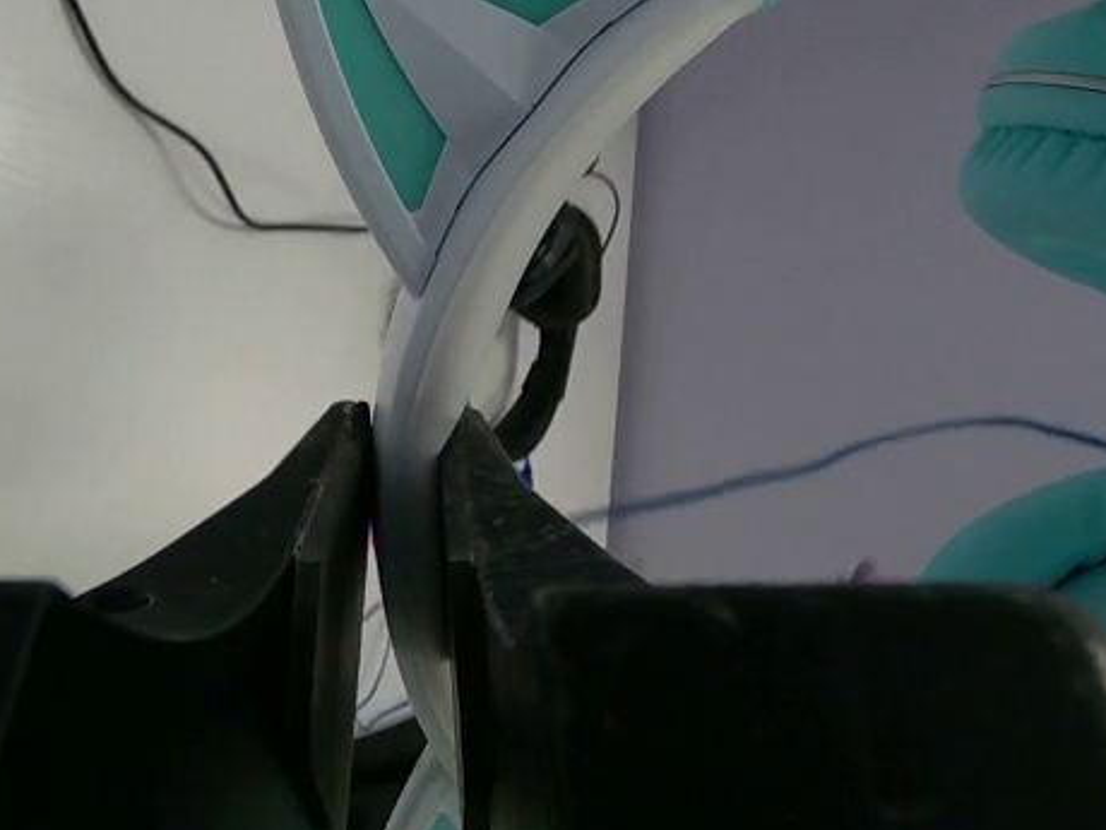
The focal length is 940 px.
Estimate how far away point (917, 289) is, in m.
0.789
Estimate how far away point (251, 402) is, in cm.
44.3
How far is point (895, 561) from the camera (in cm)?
77.9
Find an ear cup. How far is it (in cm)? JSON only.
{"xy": [1085, 167], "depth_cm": 12.7}
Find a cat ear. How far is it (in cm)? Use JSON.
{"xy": [438, 3], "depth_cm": 11.2}
